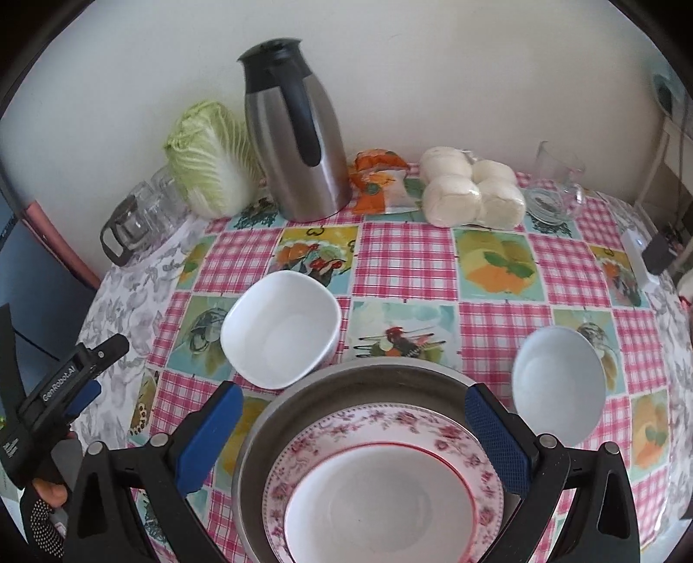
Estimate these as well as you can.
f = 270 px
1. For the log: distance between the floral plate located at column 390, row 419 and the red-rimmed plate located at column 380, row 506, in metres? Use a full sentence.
A straight line from the floral plate located at column 390, row 419 to the red-rimmed plate located at column 380, row 506 would be 0.079 m long.
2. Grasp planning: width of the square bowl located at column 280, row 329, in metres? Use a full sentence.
A gripper closing on the square bowl located at column 280, row 329 needs an opening of about 0.111 m.
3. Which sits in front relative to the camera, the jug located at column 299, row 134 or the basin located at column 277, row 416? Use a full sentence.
Weighing the jug located at column 299, row 134 against the basin located at column 277, row 416 for camera distance, the nearer is the basin.
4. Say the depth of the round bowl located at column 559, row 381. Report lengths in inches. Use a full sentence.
From where the picture was taken, the round bowl located at column 559, row 381 is about 7.6 in away.
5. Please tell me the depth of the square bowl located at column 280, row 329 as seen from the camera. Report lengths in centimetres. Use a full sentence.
From the lens, the square bowl located at column 280, row 329 is about 29.6 cm away.
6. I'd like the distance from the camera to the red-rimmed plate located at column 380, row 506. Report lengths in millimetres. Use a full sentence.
The camera is separated from the red-rimmed plate located at column 380, row 506 by 170 mm.
